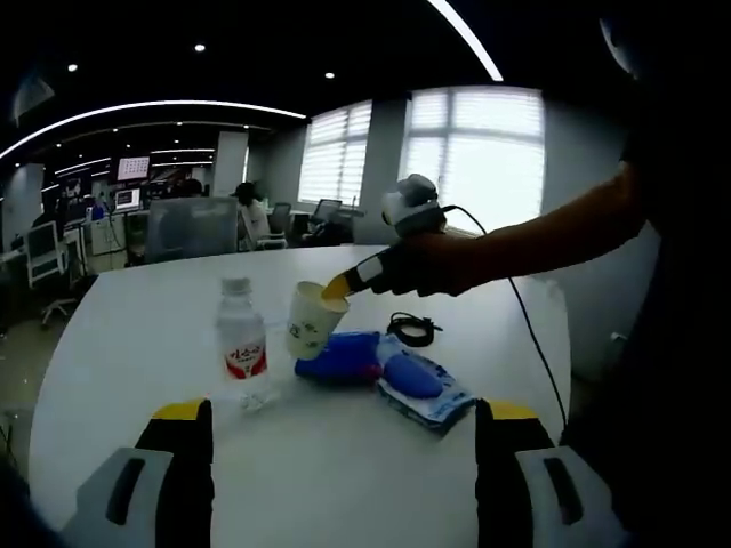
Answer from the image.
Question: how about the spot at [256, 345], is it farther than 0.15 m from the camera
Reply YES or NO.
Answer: YES

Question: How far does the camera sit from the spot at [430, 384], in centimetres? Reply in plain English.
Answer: The distance from the camera to the spot at [430, 384] is 32.9 cm.

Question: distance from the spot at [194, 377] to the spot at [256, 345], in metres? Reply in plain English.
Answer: The straight-line distance between the spot at [194, 377] and the spot at [256, 345] is 0.166 m.

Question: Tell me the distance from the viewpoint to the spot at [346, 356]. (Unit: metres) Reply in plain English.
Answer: The spot at [346, 356] has a depth from the camera of 0.359 m.

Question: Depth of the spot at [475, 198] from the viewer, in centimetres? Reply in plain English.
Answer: The spot at [475, 198] sits 209.0 cm from the camera.

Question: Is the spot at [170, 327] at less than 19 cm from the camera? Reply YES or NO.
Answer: NO

